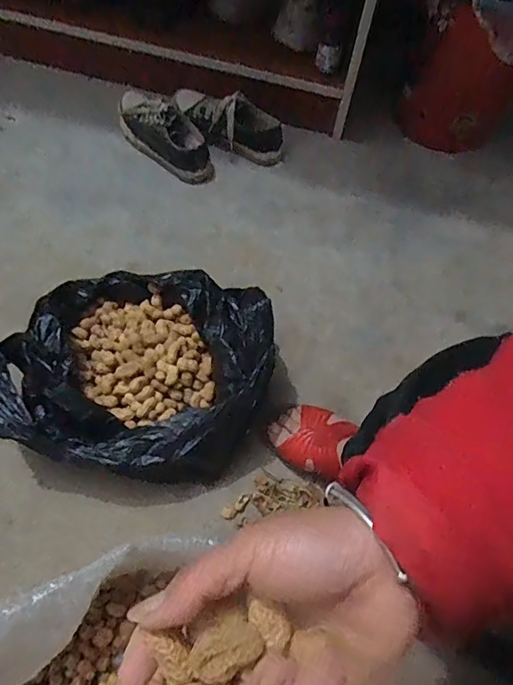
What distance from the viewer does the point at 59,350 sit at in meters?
0.57

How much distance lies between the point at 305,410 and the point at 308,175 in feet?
1.42

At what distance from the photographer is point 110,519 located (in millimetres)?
592

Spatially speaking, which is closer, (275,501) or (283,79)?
(275,501)

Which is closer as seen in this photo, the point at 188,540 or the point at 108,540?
the point at 188,540

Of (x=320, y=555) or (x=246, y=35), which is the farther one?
(x=246, y=35)

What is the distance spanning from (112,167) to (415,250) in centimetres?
52.9

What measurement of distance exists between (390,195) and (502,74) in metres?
0.24

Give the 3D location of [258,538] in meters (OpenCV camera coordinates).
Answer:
(0.001, 0.077, 0.189)

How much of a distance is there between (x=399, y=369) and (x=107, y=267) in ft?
1.51

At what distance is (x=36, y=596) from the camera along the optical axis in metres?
0.41

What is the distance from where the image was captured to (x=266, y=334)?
54.5 cm

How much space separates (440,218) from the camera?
0.82 metres

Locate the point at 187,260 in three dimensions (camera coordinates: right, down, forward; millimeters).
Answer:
(-107, -128, 744)

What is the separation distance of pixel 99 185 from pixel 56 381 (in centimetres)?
39.4

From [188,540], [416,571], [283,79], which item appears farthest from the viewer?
[283,79]

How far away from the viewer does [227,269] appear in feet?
2.43

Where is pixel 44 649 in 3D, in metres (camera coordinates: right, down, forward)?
(-0.190, 0.276, 0.430)

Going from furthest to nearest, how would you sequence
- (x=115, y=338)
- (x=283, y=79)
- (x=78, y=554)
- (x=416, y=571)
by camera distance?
(x=283, y=79)
(x=115, y=338)
(x=78, y=554)
(x=416, y=571)

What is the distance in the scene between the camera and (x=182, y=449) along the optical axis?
21.47 inches

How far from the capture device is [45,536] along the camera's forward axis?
579 mm

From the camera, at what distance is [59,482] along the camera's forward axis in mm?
608

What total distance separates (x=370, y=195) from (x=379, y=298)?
0.22 m
